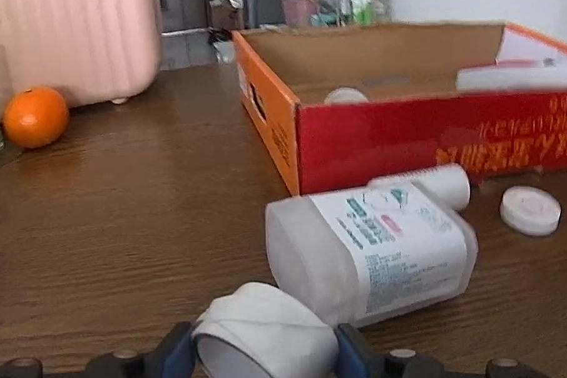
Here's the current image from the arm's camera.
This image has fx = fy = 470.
Rotating the picture 90 degrees counterclockwise, which would sit farther left, the white labelled bottle @ (369,252) or the white paper-wrapped roll @ (263,356)?
Answer: The white labelled bottle.
Measuring each object's horizontal distance from the right edge of the image, which is farther, the white paper-wrapped roll @ (263,356) or the white labelled bottle @ (369,252)?
Answer: The white paper-wrapped roll.
If the picture were reflected across its vertical centre line, is the white labelled bottle @ (369,252) then to the right or left of the white paper-wrapped roll @ (263,356)?
Answer: Left.
Does a band rising from the image's bottom edge touch the white labelled bottle @ (369,252) before it touches the white paper-wrapped roll @ (263,356)?
Answer: No.
